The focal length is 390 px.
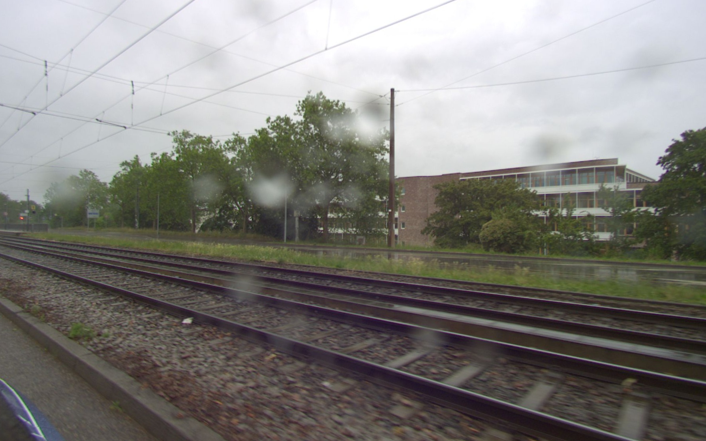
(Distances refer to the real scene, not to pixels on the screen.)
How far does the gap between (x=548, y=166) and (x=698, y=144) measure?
161 ft

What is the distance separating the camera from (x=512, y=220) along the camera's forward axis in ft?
84.1

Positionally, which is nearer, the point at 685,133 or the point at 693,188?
the point at 693,188

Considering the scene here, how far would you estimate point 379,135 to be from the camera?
1552 inches

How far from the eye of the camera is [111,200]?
6409 centimetres

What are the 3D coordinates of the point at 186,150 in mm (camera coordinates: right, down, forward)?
(-22798, -9311, 52916)

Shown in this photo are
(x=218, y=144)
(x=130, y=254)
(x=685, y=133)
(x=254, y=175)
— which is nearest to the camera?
(x=130, y=254)

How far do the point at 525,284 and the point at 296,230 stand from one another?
3489 centimetres

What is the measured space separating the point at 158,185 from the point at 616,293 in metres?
52.5

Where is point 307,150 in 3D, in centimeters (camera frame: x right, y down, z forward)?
(-425, -631, 3641)

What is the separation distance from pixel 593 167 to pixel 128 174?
7695cm

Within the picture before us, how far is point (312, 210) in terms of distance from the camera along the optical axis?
140ft

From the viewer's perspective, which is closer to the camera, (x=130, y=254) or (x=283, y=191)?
(x=130, y=254)

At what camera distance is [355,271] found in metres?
11.3

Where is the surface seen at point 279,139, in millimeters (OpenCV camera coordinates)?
(-6976, -7440, 37051)

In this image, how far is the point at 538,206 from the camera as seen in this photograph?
116 feet

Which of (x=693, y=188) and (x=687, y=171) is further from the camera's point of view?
(x=687, y=171)

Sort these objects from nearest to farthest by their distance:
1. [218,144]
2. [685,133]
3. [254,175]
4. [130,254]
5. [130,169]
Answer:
[130,254] → [685,133] → [254,175] → [218,144] → [130,169]

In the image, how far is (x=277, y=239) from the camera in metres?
42.3

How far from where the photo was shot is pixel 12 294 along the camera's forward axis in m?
7.14

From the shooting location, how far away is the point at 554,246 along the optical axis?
3112 centimetres

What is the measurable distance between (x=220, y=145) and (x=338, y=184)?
14679mm

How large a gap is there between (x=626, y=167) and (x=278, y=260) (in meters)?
75.1
